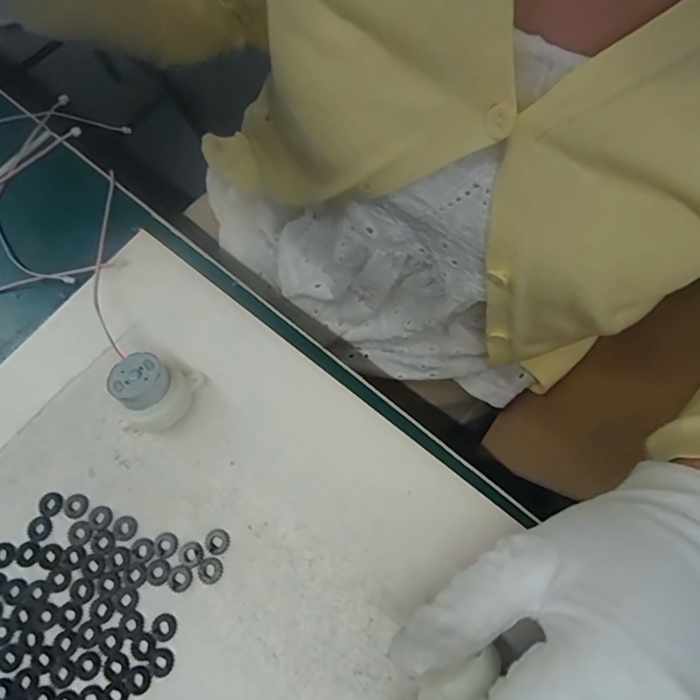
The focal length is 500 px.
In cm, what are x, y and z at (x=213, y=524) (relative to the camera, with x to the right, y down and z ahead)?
(-6.2, 7.8, 22.5)

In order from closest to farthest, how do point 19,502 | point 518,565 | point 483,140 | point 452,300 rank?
1. point 518,565
2. point 483,140
3. point 19,502
4. point 452,300

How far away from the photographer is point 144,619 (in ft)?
0.70

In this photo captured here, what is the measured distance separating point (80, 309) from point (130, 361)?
0.198 feet

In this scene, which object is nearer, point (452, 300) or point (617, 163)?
point (617, 163)

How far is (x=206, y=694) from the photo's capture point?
20.4cm

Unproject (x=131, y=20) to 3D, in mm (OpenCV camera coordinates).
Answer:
(-121, -183, 278)

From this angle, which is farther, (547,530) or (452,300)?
(452,300)

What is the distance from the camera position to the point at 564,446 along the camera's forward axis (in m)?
0.34

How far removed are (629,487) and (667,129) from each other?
0.14m

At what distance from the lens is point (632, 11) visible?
0.17m

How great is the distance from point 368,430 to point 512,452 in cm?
16.3

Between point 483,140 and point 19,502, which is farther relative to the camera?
point 19,502

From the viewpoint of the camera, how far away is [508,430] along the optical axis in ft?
1.23

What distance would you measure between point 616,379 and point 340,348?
0.20 metres

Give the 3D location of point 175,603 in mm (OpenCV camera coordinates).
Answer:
(-75, 109, 215)

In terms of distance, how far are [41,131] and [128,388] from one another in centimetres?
18.8

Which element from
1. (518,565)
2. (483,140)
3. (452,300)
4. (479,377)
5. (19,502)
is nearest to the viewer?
(518,565)

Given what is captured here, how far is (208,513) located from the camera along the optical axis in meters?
0.23

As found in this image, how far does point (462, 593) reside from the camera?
0.19 meters

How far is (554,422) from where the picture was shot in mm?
351

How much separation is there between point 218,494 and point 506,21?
8.75 inches

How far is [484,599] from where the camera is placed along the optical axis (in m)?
0.18
